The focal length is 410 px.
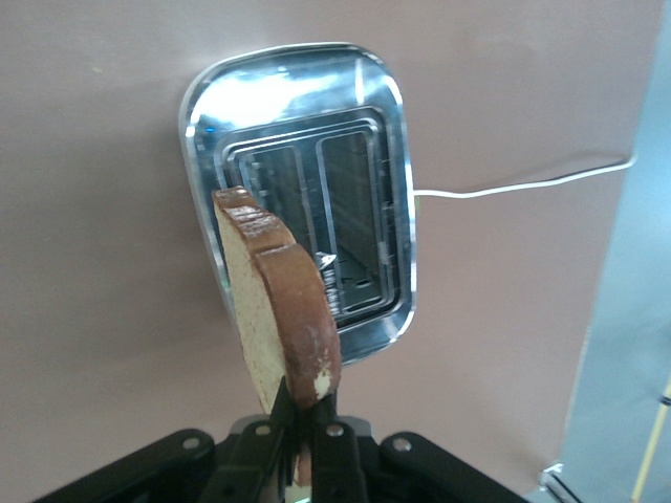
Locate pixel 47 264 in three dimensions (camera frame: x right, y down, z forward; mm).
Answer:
(-290, 11, 401)

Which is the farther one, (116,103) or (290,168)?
(116,103)

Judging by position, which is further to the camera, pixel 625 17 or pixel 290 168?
pixel 625 17

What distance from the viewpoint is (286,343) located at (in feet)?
0.437

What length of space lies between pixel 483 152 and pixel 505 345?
1.150 ft

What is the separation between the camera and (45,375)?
0.438 meters

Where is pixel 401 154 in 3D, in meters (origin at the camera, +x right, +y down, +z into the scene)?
(0.046, -0.072, 0.298)

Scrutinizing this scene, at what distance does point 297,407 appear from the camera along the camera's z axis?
0.136 m

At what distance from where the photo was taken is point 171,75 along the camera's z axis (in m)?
0.383

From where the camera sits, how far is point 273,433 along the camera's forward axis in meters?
0.117

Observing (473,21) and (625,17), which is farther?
(625,17)

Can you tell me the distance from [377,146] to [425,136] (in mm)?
237

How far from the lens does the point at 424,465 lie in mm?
101

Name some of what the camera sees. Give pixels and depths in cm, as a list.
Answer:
- bread (275, 305): 13.5 cm

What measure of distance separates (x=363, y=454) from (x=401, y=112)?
0.235 meters

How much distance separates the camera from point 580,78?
558 mm

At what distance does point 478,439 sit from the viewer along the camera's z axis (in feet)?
2.543

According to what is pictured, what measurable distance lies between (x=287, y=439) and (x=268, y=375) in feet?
0.164
